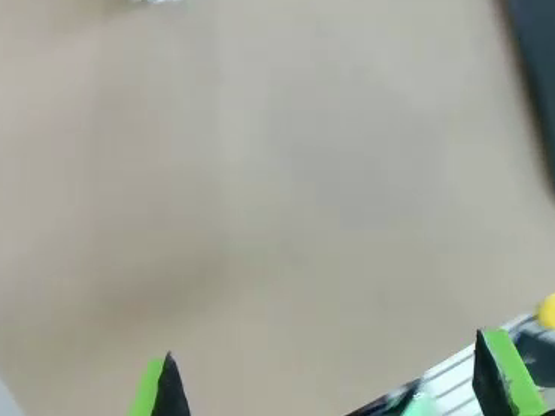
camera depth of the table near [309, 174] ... 0.33 m
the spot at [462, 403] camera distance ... 0.59 m
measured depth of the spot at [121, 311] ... 0.32 m
